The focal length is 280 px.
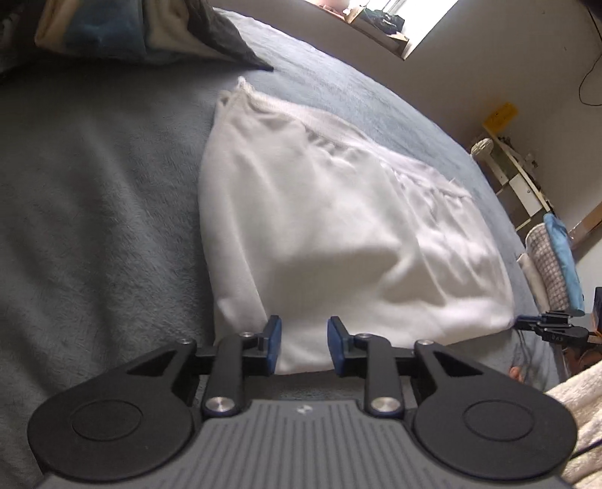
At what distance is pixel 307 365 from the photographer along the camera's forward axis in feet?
0.534

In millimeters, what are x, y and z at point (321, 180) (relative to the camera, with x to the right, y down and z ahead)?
(17, -70, 250)

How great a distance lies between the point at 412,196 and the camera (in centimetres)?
36.3

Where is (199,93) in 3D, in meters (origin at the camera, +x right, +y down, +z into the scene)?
(-0.129, -0.205, 0.294)

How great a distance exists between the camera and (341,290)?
19.9cm

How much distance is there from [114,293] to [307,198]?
0.536 ft

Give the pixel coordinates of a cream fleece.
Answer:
[579,406]

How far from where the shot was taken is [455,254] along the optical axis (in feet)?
1.050

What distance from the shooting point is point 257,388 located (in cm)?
15.6

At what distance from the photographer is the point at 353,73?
767mm

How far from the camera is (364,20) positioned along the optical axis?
1.226 metres

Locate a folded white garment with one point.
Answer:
(338, 233)

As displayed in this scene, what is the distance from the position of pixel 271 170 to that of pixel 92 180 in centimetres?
15.1

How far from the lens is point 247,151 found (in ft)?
0.765

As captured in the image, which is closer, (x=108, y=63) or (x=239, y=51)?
(x=108, y=63)

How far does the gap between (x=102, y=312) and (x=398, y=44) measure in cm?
196.8

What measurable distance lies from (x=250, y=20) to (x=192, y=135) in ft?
2.637

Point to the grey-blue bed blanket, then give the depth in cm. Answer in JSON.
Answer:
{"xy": [94, 210], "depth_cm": 15.8}

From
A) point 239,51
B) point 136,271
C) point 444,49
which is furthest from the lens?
point 444,49

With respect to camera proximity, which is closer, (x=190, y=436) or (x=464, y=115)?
(x=190, y=436)
